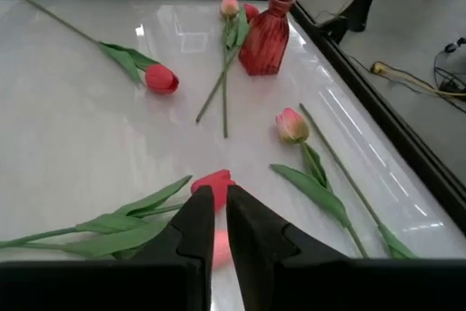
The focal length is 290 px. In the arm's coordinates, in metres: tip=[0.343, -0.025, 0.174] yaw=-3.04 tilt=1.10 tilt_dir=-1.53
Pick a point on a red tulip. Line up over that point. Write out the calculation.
Red tulip: at (214, 178)
Where the gripper would land: below the image
Offset right in the image: about 0.028 m
Offset up in the image: about 0.113 m
Image right, in the arm's axes = (cos(yaw), sin(yaw)) = (cos(-3.04), sin(-3.04)) = (-0.995, -0.101)
Image up, in the arm's axes = (-sin(yaw), cos(yaw)) = (0.101, -0.995)
Move = offset right * image right + offset up * image up = 0.028 * (-0.995, -0.101) + 0.113 * (0.101, -0.995) = (-0.016, -0.115) m
Goal = tip + move = (0.343, -0.025) + (-0.016, -0.115) = (0.327, -0.140) m
Distance to move = sqrt((-0.016)^2 + (-0.115)^2) = 0.116 m
Lined up before the move (within 0.02 m)? 0.116 >= 0.02, so no
